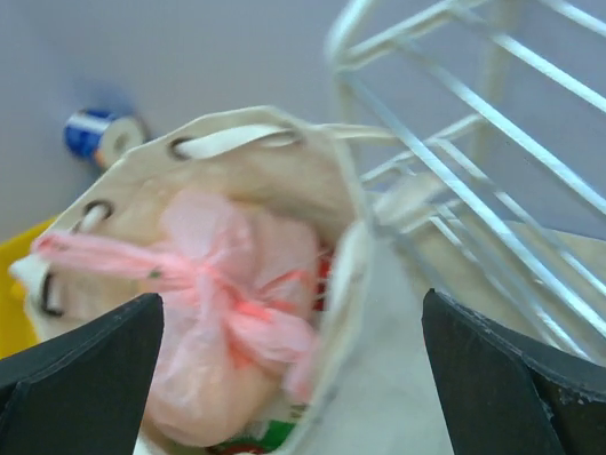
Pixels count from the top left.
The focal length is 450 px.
[INFO] further back: the spot at (331, 421) or the spot at (103, 169): the spot at (103, 169)
[INFO] deeper object, the spot at (564, 394) vs the spot at (167, 439): the spot at (167, 439)
[INFO] the spot at (281, 254) depth value: 42.1 cm
[INFO] the spot at (393, 216) depth: 29.0 cm
[INFO] measured distance the spot at (355, 74) to the spot at (393, 216): 14.7 cm
[INFO] the spot at (167, 439) to the spot at (103, 169) straight line: 67.1 cm
